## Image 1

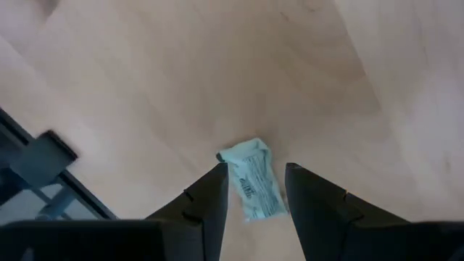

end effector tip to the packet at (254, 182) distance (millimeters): 30
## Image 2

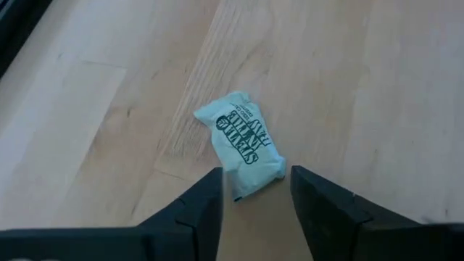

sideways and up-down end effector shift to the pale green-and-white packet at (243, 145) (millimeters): left by 6; up by 11
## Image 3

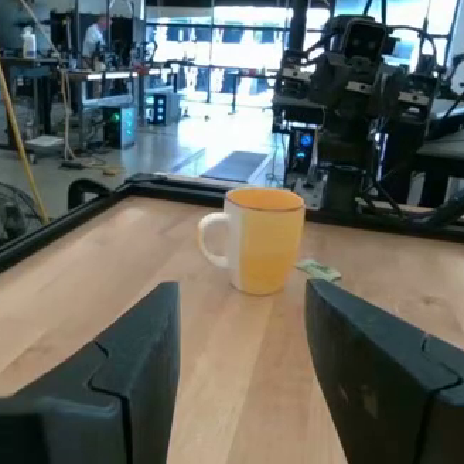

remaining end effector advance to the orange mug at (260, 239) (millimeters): 337
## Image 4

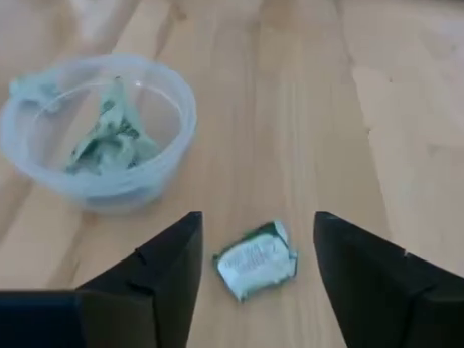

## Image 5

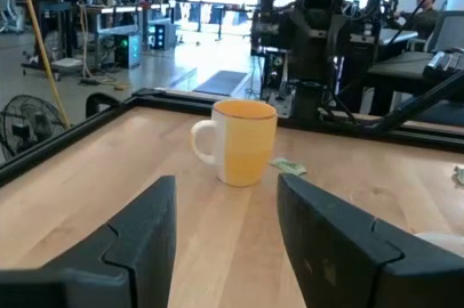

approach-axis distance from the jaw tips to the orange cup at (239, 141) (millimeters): 337
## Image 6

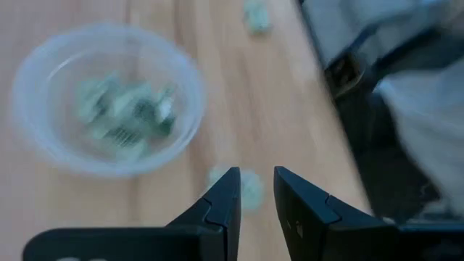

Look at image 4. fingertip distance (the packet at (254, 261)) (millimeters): 83
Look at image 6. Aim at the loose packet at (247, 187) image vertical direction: down
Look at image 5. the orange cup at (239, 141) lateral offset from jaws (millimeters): right by 50
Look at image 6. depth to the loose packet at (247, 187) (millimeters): 198
